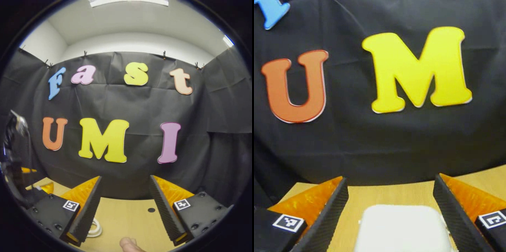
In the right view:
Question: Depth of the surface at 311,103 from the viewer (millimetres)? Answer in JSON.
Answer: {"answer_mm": 616}

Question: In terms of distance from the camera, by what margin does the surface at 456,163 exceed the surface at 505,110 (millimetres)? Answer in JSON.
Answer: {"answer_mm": 96}

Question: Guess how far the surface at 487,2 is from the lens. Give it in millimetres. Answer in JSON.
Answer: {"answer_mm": 408}

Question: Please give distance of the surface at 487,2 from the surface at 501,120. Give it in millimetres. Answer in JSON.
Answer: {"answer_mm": 517}

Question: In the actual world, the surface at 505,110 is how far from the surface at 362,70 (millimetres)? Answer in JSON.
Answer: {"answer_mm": 547}

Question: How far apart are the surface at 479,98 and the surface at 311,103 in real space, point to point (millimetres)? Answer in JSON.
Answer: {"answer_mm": 601}

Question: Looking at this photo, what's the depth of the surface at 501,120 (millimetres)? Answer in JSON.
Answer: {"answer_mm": 552}

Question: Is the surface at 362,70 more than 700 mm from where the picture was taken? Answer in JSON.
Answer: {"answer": false}

